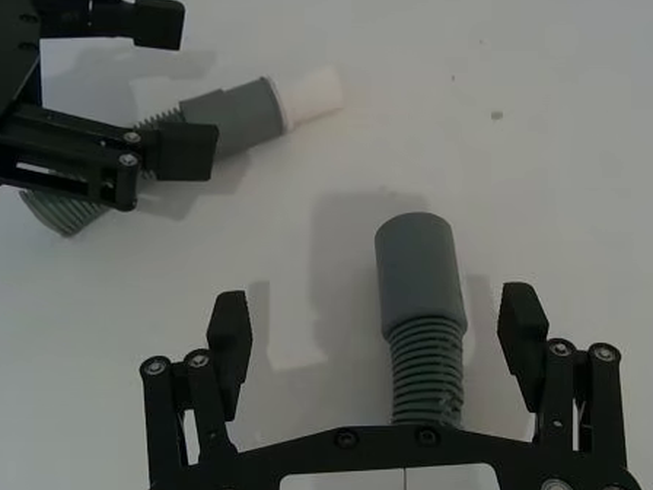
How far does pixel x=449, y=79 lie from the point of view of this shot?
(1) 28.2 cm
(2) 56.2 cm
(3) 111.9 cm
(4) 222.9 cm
(1)
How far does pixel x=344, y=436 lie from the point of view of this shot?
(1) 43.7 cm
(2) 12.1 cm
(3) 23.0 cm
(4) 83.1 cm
(2)
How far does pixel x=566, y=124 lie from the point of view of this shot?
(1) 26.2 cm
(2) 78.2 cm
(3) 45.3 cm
(1)
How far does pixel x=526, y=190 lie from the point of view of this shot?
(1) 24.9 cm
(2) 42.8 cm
(1)
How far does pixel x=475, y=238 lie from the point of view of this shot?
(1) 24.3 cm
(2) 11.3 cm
(1)
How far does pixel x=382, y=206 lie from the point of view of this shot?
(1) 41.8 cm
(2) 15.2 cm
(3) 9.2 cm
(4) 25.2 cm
(4)
